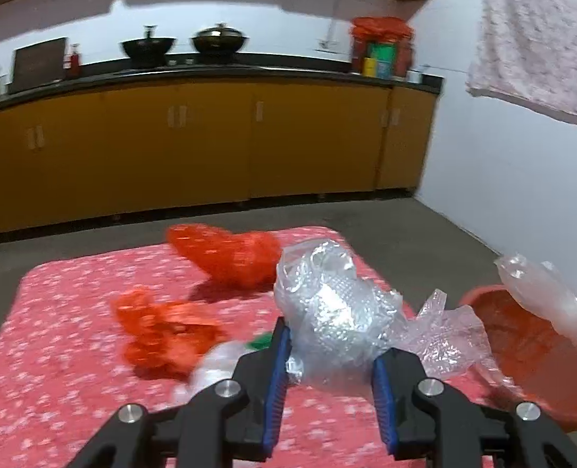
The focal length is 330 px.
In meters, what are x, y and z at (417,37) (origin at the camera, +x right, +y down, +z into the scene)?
(0.868, -1.429, 1.898)

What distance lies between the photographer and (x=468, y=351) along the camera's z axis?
0.11m

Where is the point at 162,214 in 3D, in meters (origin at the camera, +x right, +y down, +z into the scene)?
(-0.699, -0.112, 1.713)

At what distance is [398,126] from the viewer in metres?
1.84

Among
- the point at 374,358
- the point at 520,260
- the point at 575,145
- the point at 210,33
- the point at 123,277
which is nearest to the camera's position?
the point at 374,358

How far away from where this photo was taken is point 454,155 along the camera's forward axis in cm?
176.6

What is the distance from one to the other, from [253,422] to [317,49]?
7.677 ft

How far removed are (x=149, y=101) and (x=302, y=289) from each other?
156.4 cm

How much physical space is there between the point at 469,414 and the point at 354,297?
0.06m

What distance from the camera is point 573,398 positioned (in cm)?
30.2

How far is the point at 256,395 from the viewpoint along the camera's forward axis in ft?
0.25

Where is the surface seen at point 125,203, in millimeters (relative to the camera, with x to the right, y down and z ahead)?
(-855, -165, 1549)

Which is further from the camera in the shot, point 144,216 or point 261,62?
point 261,62

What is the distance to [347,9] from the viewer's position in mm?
1899

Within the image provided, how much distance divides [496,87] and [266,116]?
4.044 ft

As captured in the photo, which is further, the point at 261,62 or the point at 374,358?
the point at 261,62

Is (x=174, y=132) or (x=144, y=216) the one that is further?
(x=144, y=216)

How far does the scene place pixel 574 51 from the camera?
848 millimetres

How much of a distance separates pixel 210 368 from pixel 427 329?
17.7 cm

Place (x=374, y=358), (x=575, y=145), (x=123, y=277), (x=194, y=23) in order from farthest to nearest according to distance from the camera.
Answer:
(x=194, y=23), (x=575, y=145), (x=123, y=277), (x=374, y=358)

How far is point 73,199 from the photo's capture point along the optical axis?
56.12 inches

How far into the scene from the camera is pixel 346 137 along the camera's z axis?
5.852 ft

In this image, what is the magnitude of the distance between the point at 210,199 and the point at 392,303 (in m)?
1.68
